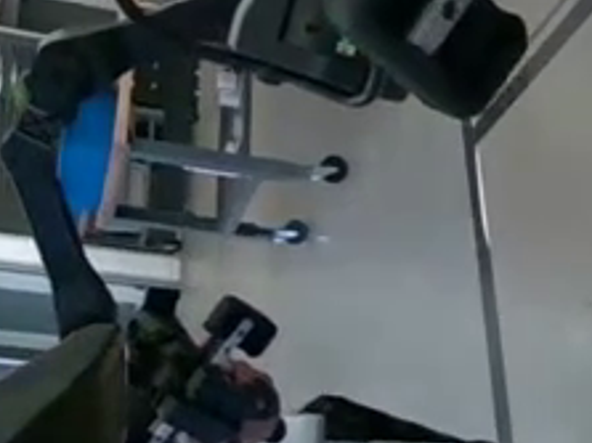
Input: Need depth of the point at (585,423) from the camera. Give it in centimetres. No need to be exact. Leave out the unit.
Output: 192
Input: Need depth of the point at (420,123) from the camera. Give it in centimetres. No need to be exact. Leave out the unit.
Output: 310
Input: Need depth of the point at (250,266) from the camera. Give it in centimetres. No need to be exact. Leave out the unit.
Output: 518
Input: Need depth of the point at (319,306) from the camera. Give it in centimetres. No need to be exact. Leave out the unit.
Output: 388
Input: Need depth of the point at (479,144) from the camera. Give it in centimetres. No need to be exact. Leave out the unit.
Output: 263
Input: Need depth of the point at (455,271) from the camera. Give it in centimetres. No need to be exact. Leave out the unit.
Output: 266
